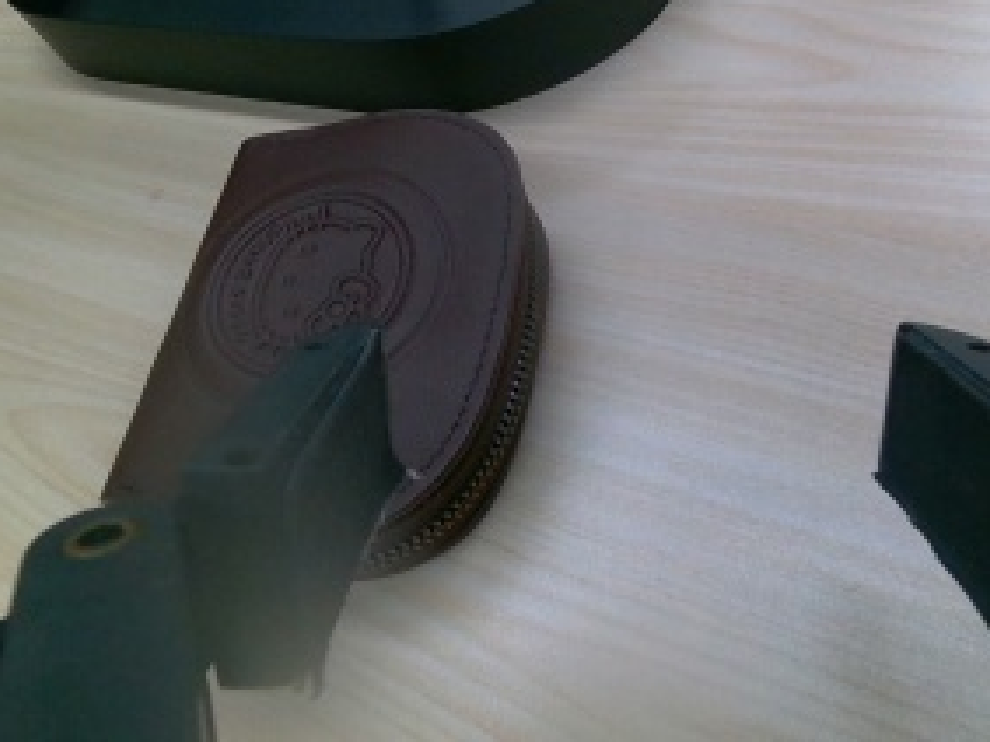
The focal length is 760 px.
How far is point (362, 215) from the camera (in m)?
0.175
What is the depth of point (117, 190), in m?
0.259
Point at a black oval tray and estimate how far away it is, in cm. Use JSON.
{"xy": [355, 5], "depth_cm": 28.9}
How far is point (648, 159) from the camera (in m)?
0.210
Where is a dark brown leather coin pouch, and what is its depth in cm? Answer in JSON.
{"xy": [376, 229], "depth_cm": 17.2}
